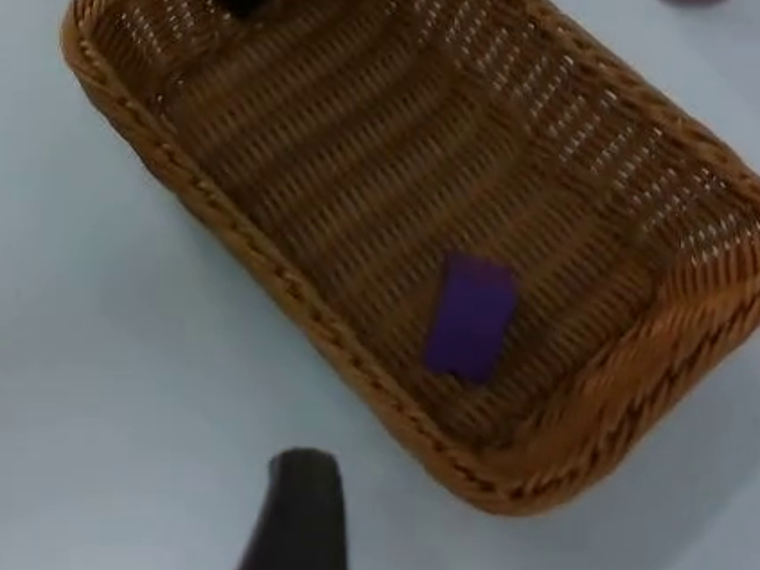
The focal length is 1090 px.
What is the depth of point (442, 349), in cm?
46.7
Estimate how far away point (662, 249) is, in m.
0.50
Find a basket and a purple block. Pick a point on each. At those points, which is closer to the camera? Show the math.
Basket: pixel (408, 110), depth ≈ 54.5 cm
Purple block: pixel (480, 290), depth ≈ 46.5 cm
Comparison: 46.5 < 54.5
Closer to the camera: purple block
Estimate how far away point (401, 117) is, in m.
0.54
